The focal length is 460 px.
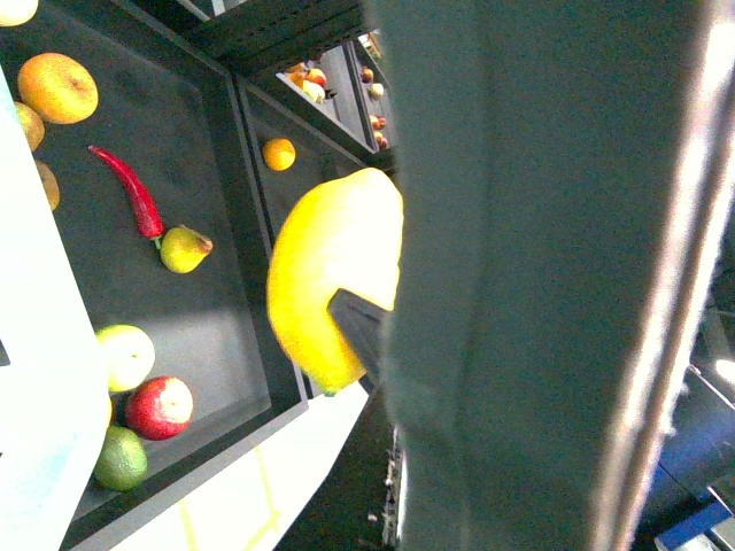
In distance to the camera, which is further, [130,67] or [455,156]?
[130,67]

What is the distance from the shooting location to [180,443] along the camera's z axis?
66.6cm

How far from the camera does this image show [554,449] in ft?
0.222

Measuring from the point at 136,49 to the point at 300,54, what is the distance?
361 millimetres

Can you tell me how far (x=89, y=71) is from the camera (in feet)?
2.227

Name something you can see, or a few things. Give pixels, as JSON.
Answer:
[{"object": "lemon", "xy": [327, 269]}]

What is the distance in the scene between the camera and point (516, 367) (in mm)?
66

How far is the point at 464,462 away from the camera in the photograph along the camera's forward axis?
76 millimetres

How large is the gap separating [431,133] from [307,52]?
1078 millimetres

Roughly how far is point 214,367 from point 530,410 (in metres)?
0.771

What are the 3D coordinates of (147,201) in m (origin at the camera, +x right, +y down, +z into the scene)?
(-0.327, -0.118, 0.681)

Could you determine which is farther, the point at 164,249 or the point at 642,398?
the point at 164,249

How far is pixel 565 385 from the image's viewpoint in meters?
0.064

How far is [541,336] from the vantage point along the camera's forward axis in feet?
0.208

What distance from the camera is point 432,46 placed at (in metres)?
0.061

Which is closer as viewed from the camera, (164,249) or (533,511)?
(533,511)

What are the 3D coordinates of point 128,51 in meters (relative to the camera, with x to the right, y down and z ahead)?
(-0.404, -0.388, 0.768)

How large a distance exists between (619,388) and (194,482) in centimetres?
66.6
